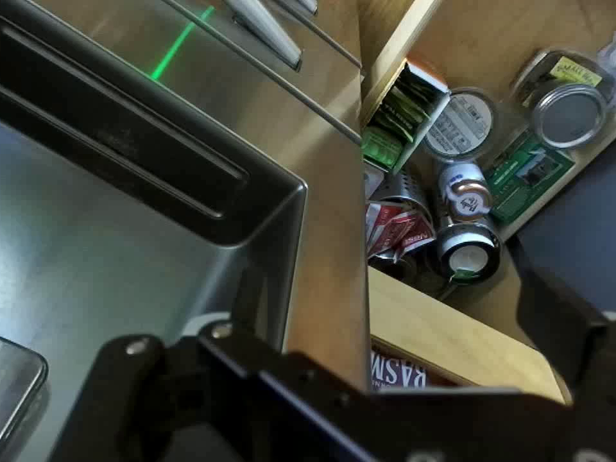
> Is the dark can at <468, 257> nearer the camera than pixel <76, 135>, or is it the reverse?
Pixel <76, 135>
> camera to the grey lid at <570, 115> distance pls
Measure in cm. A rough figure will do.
61 cm
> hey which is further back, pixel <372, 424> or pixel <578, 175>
Pixel <578, 175>
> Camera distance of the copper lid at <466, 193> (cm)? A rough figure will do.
68 cm
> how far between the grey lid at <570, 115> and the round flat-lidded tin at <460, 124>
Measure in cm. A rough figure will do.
14 cm
